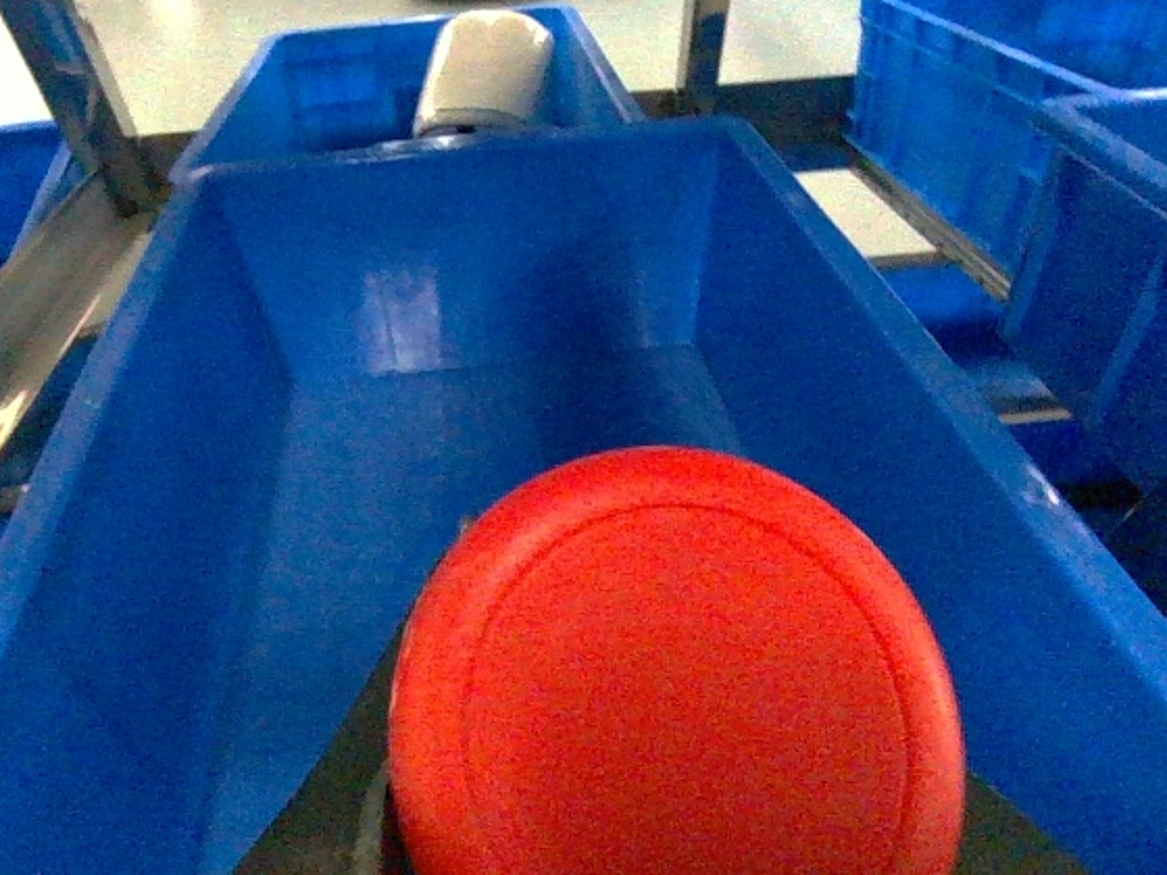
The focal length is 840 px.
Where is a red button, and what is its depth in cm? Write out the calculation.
Pixel: (678, 676)
Endpoints: (396, 661), (945, 661)
Span in pixels = 945 − 396 = 549 px
Real span ≈ 4.2 cm
Depth = focal length × real span ÷ span in pixels = 840 × 4.2 ÷ 549 = 6.4 cm
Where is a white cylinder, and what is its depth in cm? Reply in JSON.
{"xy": [484, 67], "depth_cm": 83.7}
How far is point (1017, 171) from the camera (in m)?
0.678
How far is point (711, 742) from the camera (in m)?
0.061
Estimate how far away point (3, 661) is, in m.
0.255
